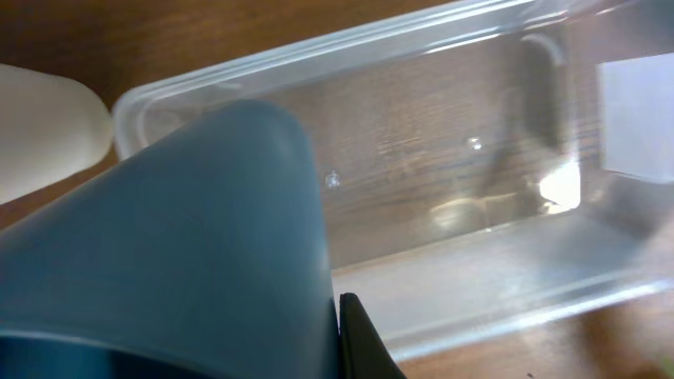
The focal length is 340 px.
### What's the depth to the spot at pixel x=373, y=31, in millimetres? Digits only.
162

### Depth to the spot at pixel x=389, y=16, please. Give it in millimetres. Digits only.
250

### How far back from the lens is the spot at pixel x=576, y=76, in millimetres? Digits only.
266

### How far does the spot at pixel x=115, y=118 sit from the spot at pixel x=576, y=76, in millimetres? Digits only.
318

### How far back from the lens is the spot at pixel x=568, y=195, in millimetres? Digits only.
296

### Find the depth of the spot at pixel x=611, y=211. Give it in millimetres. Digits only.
268

